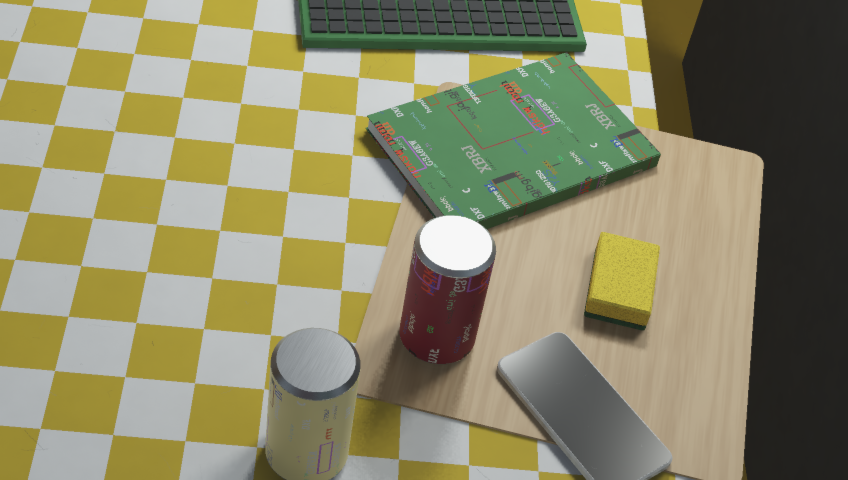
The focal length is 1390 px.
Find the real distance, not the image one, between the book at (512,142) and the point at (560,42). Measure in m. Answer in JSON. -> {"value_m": 0.18}
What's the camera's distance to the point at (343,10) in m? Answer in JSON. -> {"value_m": 1.46}
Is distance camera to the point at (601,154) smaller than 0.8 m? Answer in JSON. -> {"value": false}
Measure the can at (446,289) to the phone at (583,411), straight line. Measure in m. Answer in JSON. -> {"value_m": 0.16}
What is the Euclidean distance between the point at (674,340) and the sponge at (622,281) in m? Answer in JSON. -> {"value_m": 0.07}
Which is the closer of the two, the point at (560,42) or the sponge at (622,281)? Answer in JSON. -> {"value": "sponge at (622,281)"}
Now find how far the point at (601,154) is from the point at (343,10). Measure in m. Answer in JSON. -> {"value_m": 0.32}
